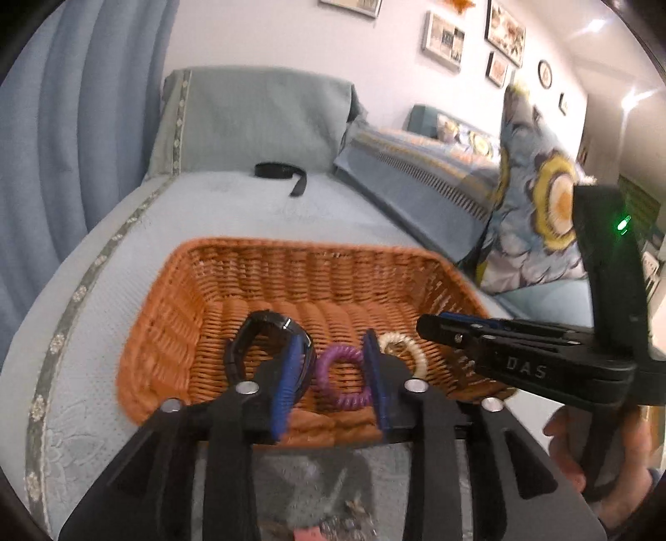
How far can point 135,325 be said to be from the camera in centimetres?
13.1

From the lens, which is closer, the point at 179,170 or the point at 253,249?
the point at 253,249

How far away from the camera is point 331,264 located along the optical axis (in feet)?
0.873

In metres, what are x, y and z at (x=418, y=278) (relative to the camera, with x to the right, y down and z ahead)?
(0.101, 0.004, 0.289)

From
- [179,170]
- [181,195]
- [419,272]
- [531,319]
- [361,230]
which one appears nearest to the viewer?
[419,272]

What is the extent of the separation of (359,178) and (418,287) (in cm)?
63.6

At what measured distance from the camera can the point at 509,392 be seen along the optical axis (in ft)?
0.466

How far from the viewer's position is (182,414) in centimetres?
6.3

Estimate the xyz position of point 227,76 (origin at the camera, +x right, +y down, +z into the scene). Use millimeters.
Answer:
(-401, -763, 700)

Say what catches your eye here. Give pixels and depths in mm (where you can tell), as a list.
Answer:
- purple coil bracelet (344, 381)
- black watch (267, 333): 177 mm

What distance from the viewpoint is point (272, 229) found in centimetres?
43.3

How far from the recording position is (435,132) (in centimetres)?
106.8

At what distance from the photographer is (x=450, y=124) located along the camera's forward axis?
1011 mm

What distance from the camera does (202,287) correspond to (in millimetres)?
233

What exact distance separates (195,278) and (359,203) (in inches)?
21.81

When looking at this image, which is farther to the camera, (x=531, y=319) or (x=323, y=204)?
(x=323, y=204)

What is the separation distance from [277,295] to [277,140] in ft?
2.704

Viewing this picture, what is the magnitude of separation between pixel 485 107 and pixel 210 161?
1.671 m
